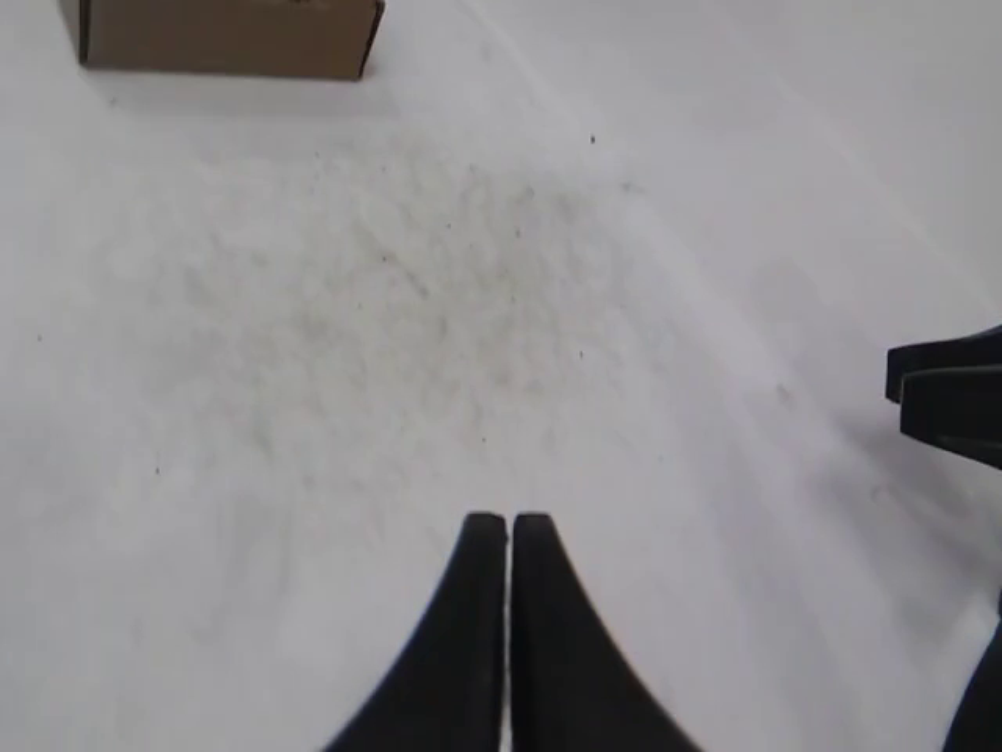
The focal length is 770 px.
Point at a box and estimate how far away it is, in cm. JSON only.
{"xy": [262, 38], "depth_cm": 33.2}
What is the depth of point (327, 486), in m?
0.238
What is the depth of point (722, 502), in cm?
30.7
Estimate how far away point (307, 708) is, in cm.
19.3
